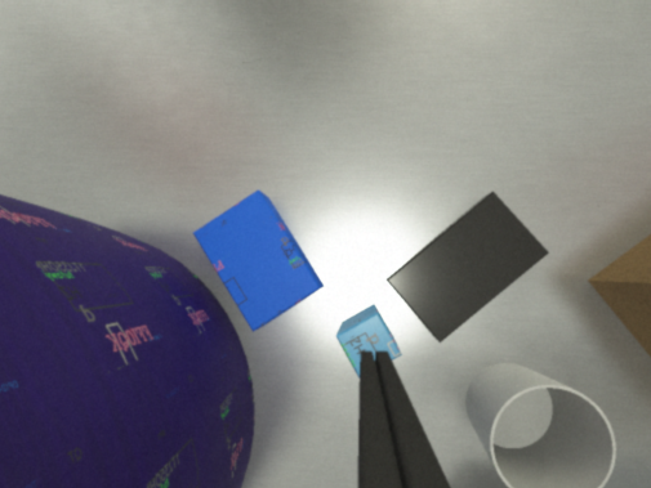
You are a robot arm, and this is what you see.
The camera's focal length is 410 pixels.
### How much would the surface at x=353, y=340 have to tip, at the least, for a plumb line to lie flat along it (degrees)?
90

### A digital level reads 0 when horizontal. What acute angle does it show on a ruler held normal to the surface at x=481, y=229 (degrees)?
90

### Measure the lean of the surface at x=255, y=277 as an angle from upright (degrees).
90

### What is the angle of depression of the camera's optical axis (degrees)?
83

